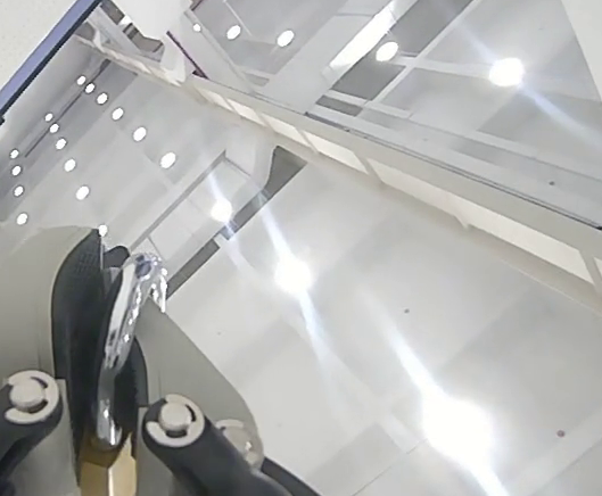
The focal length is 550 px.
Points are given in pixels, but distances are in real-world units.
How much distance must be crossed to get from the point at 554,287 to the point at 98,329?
5.20 m

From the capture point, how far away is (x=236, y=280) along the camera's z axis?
564.0cm

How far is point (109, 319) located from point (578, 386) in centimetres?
491.0

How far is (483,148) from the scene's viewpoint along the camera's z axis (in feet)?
17.98

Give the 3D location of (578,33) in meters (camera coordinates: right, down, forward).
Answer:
(1.631, -1.289, 3.949)

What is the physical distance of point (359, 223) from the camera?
561.5cm

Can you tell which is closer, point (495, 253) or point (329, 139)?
point (495, 253)

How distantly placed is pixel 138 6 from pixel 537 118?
3.76m

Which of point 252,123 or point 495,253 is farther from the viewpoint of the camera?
point 252,123

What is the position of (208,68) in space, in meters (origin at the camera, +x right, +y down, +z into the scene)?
(-1.067, -2.155, 6.655)

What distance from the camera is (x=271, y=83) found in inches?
256.27

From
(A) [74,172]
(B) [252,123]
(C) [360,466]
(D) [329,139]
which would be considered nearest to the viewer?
(C) [360,466]

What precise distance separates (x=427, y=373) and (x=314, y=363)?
0.88 m

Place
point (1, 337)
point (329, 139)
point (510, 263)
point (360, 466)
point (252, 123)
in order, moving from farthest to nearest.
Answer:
point (252, 123), point (329, 139), point (510, 263), point (360, 466), point (1, 337)

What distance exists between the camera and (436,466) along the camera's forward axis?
4.36 m

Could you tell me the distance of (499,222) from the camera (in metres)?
5.09

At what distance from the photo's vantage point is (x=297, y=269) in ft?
18.17

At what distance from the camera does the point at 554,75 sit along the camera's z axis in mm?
5228

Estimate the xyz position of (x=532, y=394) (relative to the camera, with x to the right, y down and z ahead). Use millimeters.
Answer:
(1630, 1071, 4546)

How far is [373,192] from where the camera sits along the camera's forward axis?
18.754 feet

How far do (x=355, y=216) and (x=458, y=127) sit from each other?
3.773 feet

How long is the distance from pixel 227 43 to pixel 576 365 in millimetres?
5255

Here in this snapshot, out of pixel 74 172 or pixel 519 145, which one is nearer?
pixel 519 145
